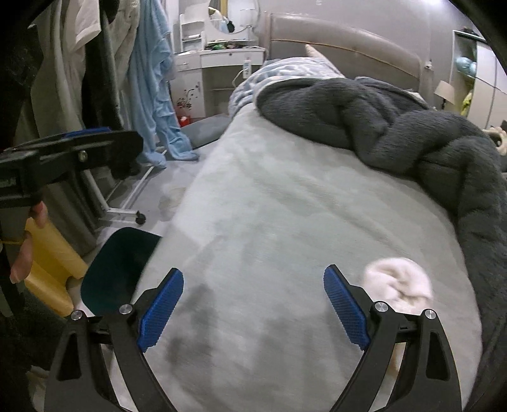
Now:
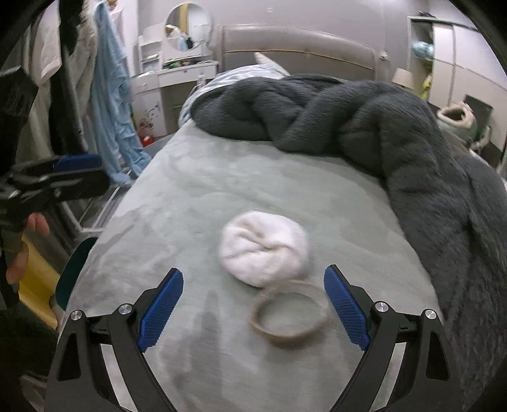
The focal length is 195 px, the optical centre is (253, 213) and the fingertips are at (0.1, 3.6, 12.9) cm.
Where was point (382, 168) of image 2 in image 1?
[457, 206]
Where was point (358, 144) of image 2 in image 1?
[441, 177]
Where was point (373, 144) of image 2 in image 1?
[456, 182]
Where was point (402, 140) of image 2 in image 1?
[483, 188]
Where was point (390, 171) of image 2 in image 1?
[465, 212]
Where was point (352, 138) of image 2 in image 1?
[436, 169]
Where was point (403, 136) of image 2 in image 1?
[484, 184]
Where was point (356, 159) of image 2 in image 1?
[433, 190]
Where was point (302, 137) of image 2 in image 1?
[391, 157]
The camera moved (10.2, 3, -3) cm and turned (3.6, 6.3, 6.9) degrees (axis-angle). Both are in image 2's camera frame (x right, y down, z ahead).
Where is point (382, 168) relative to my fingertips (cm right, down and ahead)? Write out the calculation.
In image 1: (457, 206)
Lens distortion: too large to triangulate
Depth ≈ 24.2 cm
Right of the camera ≈ 19.6 cm
Down from the camera ≈ -6.8 cm
Offset = (right, down, depth) − fingertips = (19.6, -6.8, 24.2) − (0.1, 3.6, 12.9) = (19.5, -10.4, 11.3) cm
If I closed now, would that point be between the fingertips? no
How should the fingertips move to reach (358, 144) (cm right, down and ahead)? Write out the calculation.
In image 1: (441, 177)
Lens distortion: too large to triangulate
Depth ≈ 25.7 cm
Right of the camera ≈ 16.3 cm
Down from the camera ≈ -10.8 cm
Offset = (right, down, depth) − fingertips = (16.3, -10.8, 25.7) − (0.1, 3.6, 12.9) = (16.2, -14.4, 12.8) cm
If I closed now, would that point be between the fingertips? no
